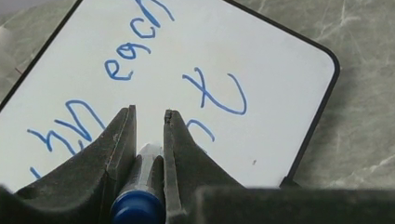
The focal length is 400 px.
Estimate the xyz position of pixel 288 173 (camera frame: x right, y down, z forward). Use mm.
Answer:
(90, 60, 422)

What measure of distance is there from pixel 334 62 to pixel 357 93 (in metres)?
0.046

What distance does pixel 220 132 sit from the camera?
1.397ft

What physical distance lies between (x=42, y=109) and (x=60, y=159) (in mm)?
57

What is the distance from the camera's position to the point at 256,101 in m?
0.437

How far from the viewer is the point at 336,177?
1.429 ft

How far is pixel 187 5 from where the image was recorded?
1.503 ft

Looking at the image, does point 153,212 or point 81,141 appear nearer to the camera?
point 153,212

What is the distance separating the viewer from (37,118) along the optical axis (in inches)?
16.21

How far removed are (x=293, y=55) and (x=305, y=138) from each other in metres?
0.092

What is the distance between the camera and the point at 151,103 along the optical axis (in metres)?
0.427

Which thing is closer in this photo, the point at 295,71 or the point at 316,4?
the point at 295,71

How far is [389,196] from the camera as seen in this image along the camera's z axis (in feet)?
0.120

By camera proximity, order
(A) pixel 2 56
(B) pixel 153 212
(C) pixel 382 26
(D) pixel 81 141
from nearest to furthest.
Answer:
(B) pixel 153 212 < (D) pixel 81 141 < (C) pixel 382 26 < (A) pixel 2 56

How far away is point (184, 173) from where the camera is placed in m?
0.089

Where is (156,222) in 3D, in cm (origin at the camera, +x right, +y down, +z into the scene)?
(-0.9, 2.3, 8.7)

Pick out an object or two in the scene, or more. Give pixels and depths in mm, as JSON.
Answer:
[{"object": "blue-ended marker", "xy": [138, 216], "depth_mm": 86}]

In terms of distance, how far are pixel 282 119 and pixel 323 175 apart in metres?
0.072
